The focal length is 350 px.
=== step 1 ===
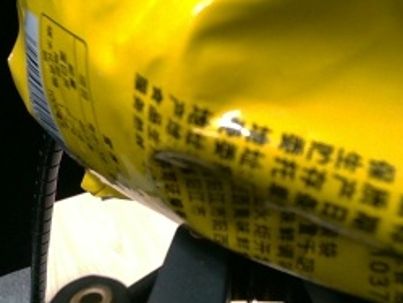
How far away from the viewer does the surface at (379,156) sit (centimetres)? Looks like 4.9 centimetres.
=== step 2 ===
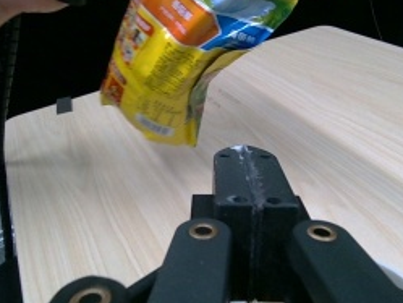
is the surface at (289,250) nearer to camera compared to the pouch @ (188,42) Yes.
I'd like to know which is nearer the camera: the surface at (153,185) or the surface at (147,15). Looks like the surface at (147,15).
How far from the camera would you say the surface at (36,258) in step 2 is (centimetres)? Depth: 28.9 centimetres.
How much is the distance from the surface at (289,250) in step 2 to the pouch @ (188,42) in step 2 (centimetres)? I'd say 19.6 centimetres.
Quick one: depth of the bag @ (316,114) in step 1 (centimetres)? Approximately 5.3 centimetres.
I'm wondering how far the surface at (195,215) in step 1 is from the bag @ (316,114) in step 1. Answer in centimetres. Around 2.9 centimetres.
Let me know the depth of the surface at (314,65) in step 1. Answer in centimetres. Around 5.2 centimetres.
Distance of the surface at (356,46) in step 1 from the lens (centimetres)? Approximately 5.1 centimetres.
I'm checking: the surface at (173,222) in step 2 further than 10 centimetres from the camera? Yes.
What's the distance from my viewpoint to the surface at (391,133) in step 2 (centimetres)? Somewhere near 37.6 centimetres.
